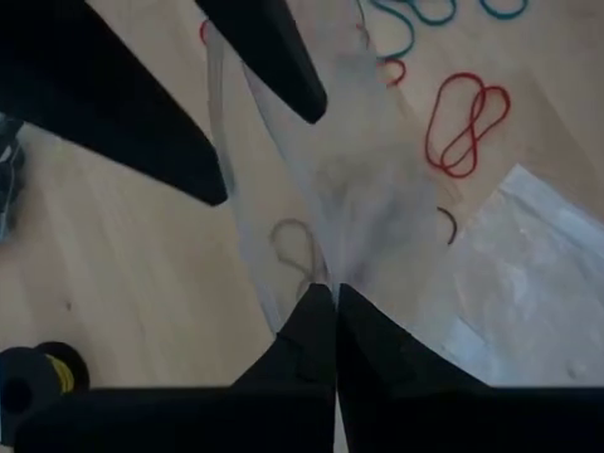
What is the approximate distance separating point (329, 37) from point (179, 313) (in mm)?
246

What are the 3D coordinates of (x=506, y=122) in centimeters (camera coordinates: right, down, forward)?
(14.6, -7.4, 29.1)

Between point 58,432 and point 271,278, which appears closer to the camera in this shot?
point 58,432

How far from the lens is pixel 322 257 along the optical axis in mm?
297

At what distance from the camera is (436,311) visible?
0.278m

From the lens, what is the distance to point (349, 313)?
86 millimetres

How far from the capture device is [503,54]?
0.983 ft

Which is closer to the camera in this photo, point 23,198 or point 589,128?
point 589,128

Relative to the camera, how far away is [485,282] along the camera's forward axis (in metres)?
0.276

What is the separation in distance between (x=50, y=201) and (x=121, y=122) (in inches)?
12.43

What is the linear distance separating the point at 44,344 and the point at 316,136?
0.887 feet

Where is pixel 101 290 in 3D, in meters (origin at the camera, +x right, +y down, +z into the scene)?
(-0.160, 0.051, 0.322)

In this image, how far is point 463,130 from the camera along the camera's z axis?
0.969ft

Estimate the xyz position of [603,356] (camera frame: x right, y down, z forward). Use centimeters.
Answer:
(19.1, 8.3, 25.7)

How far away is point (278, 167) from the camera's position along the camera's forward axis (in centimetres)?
31.4

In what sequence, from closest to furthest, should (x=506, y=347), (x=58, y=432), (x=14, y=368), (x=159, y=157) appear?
(x=58, y=432)
(x=159, y=157)
(x=506, y=347)
(x=14, y=368)

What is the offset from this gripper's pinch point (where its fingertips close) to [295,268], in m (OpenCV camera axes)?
(-0.014, 0.011, 0.190)

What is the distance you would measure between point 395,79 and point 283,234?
145mm

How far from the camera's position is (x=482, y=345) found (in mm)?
269

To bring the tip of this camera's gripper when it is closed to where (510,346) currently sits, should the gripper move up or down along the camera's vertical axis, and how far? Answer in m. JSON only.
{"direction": "down", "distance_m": 0.059}

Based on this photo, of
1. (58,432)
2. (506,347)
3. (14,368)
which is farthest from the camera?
(14,368)

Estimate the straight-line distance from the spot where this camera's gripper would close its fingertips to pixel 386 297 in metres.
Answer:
0.184

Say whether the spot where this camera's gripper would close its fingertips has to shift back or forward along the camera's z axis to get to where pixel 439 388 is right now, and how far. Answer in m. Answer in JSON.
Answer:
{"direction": "back", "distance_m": 0.053}

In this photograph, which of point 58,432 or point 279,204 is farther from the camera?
point 279,204

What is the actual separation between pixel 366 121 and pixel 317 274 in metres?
0.121

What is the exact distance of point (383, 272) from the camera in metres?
0.288
